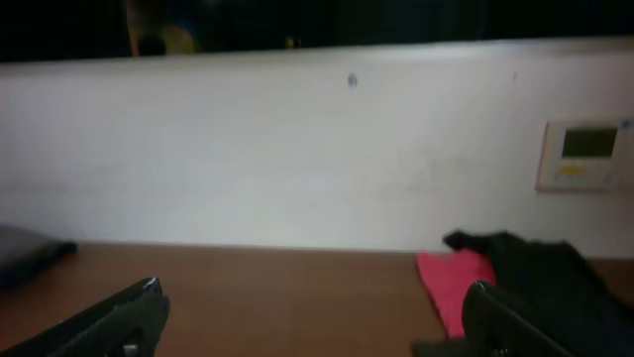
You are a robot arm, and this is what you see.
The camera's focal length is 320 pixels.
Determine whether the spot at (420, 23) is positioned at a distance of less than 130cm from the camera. Yes.
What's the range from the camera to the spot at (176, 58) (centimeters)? About 60.7cm.
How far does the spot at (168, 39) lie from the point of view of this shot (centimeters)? About 63.1cm.
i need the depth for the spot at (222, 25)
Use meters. About 0.613m.
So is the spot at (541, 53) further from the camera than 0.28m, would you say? Yes.
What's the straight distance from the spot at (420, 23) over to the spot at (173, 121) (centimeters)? About 50.1cm.
